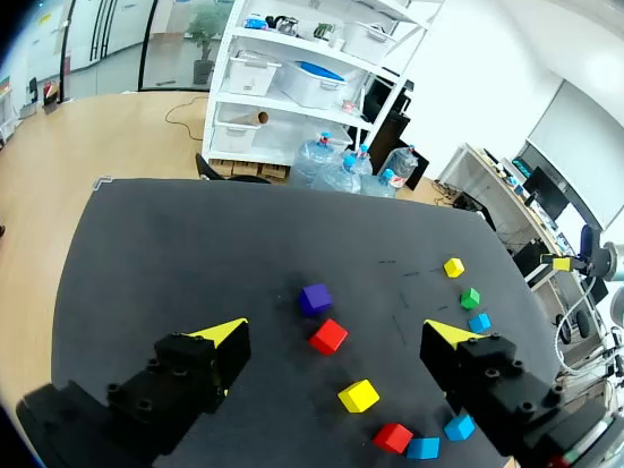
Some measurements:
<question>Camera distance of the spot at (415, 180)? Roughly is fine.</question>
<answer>2.2 metres</answer>
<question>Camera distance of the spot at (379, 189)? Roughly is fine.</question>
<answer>1.4 metres</answer>
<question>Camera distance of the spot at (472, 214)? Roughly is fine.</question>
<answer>0.7 metres</answer>
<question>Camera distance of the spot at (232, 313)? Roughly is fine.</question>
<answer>0.3 metres</answer>
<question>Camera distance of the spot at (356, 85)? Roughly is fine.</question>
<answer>1.7 metres</answer>
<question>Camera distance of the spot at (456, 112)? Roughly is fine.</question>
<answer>2.1 metres</answer>
